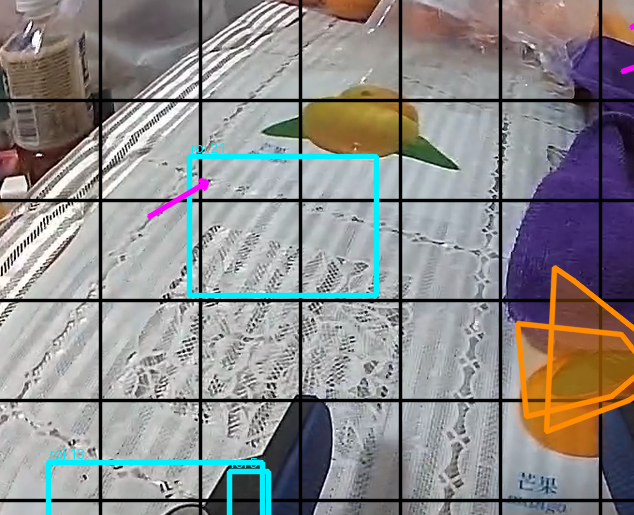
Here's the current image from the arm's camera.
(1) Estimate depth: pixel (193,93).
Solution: About 11.0 inches from the camera.
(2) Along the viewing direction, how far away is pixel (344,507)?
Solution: 5.3 inches or so.
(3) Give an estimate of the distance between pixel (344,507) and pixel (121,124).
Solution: Best guess: 8.0 inches.
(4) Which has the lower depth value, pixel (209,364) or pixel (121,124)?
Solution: It's pixel (209,364).
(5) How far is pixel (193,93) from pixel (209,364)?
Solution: Just about 6.4 inches.
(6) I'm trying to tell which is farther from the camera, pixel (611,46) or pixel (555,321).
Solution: Pixel (611,46) lies farther out.
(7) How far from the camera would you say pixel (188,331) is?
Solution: Roughly 6.8 inches.
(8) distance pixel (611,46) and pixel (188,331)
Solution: It's about 11.7 inches.
